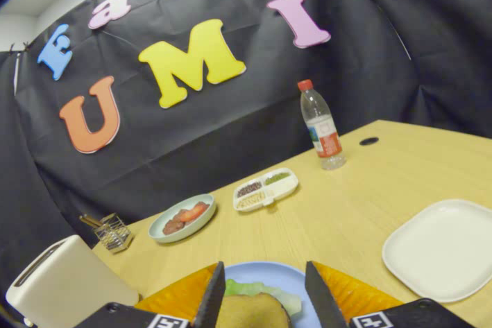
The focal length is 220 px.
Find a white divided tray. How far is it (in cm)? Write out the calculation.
Pixel: (266, 188)
Endpoints: (232, 204), (297, 177)
Apparent span = sqrt((297 - 232)**2 + (204 - 177)**2) = 70 px
True span ~ 17.0 cm
Distance from the camera = focal length * true span / apparent span = 220 * 17.0 / 70 = 53.4 cm
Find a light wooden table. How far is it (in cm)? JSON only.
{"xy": [348, 218], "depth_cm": 32.2}
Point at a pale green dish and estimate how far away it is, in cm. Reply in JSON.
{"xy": [183, 218], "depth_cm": 52.1}
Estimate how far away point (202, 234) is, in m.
0.45
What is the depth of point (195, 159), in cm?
79.3
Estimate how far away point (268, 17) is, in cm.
69.1
